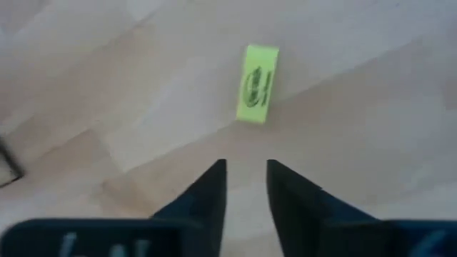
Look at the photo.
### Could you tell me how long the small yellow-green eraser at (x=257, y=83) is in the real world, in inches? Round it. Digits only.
2

